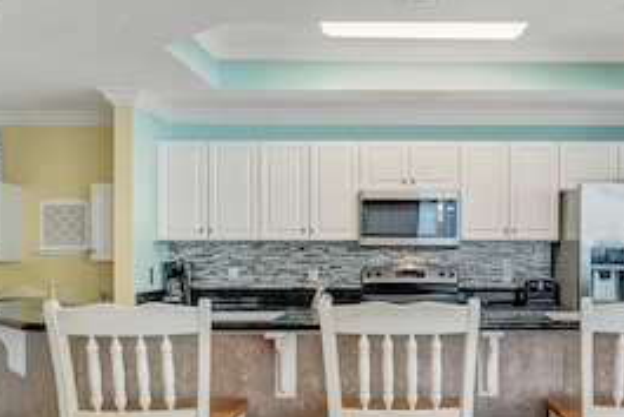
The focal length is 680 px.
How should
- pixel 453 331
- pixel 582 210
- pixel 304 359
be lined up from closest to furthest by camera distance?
1. pixel 453 331
2. pixel 304 359
3. pixel 582 210

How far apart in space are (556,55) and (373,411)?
11.6ft

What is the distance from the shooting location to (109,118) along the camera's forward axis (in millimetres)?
5989

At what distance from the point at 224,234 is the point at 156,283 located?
647 mm

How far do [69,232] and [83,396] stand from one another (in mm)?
3527

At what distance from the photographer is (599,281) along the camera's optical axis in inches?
183

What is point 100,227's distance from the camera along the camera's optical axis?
587cm

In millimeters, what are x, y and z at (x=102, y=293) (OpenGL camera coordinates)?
(-1628, -703, -5890)

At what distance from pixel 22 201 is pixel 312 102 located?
8.22 feet

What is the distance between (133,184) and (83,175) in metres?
1.02

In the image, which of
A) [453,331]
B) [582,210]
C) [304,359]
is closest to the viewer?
[453,331]

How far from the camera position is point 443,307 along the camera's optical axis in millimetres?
1854

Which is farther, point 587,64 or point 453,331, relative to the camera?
point 587,64

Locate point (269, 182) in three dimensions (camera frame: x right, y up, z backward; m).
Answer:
(-0.29, 0.19, -5.50)

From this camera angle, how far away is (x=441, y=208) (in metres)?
5.14

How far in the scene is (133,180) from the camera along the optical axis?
5.19 metres

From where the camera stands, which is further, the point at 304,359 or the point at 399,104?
the point at 399,104

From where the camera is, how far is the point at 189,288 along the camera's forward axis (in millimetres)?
5677

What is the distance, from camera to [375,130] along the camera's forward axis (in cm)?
558

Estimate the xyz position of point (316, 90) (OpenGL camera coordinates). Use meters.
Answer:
(0.07, 0.82, -4.99)

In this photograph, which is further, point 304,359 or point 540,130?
point 540,130

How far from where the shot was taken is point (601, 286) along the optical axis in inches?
183

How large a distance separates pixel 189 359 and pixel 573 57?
348cm
